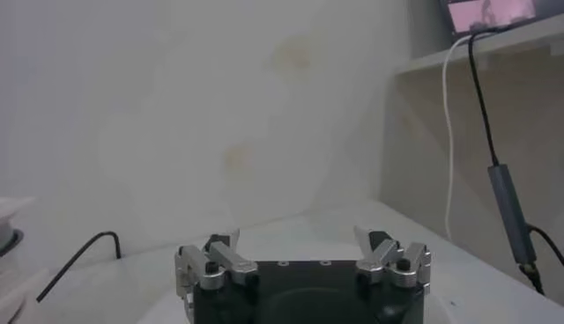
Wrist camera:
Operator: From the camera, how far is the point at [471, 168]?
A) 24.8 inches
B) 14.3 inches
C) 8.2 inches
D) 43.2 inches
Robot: A
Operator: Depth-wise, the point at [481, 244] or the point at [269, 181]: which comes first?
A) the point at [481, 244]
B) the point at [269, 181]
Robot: B
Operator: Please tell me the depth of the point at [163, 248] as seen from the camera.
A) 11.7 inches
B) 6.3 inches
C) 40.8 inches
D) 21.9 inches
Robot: D
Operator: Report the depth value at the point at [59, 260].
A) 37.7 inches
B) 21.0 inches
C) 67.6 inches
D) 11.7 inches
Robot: B
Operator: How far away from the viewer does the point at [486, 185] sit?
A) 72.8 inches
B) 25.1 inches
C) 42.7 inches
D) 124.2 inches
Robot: B
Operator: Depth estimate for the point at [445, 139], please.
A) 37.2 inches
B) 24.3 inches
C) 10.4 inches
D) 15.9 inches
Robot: B
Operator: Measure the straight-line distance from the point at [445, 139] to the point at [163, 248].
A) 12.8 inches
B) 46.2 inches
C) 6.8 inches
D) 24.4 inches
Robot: D
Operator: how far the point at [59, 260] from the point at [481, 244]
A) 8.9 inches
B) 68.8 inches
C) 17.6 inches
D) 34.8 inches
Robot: D
